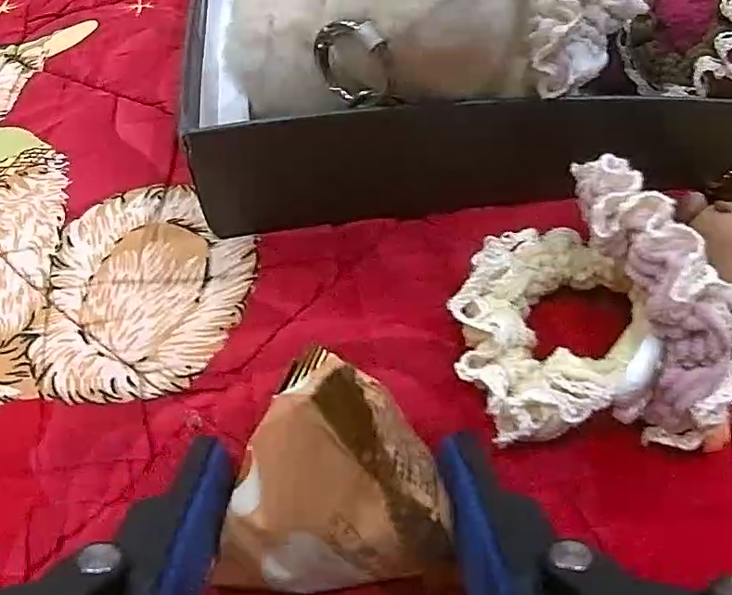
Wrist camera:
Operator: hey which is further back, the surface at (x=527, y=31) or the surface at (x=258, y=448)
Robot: The surface at (x=527, y=31)
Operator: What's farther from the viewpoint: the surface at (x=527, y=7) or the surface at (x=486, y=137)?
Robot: The surface at (x=486, y=137)
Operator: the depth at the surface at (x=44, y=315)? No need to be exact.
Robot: 14 cm
